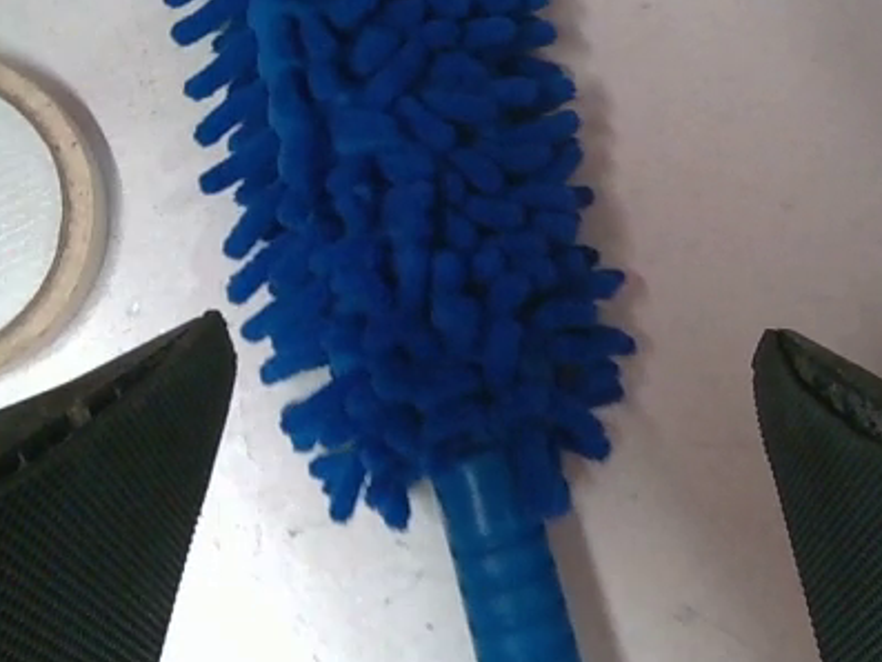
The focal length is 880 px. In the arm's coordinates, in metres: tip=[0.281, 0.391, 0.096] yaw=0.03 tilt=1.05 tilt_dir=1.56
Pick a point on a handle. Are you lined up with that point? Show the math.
Handle: at (527, 652)
Going straight down, the gripper lands at: (478, 355)
Error right in the picture ≈ 0.013 m
Error up in the picture ≈ -0.067 m
Picture right, in the arm's axes = (cos(yaw), sin(yaw)) = (cos(0.03), sin(0.03)) = (1.000, 0.030)
Picture up, in the arm's axes = (-sin(yaw), cos(yaw)) = (-0.030, 1.000)
Move = error right * picture right + error up * picture up = 0.013 * (1.000, 0.030) + (-0.067) * (-0.030, 1.000) = (0.015, -0.067) m
Target = tip + move = (0.281, 0.391) + (0.015, -0.067) = (0.296, 0.324) m
Length of the move = sqrt(0.015^2 + (-0.067)^2) = 0.069 m
Lined up (within 0.02 m)? 0.069 >= 0.02, so no
